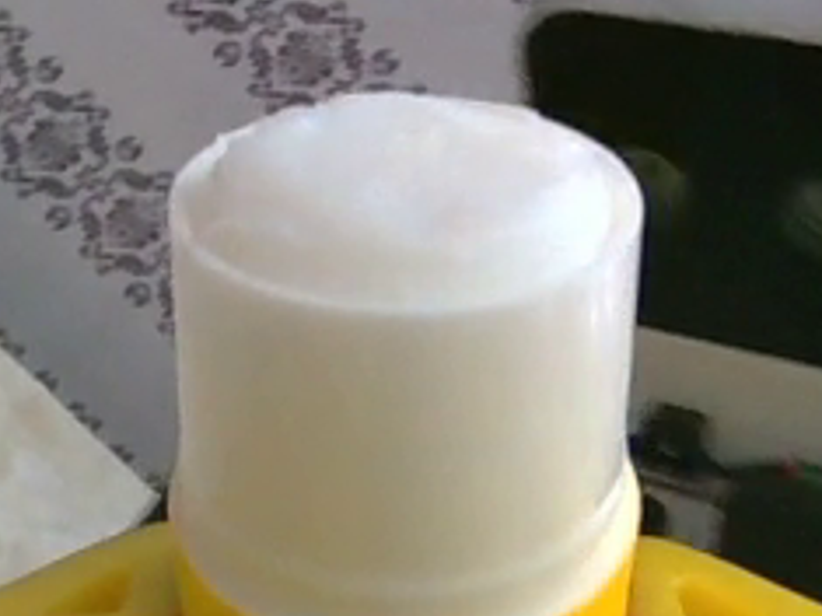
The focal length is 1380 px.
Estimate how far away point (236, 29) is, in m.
0.720
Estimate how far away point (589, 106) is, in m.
0.136
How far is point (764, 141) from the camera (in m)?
0.130
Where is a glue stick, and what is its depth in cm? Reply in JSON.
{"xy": [400, 267], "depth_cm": 6.1}
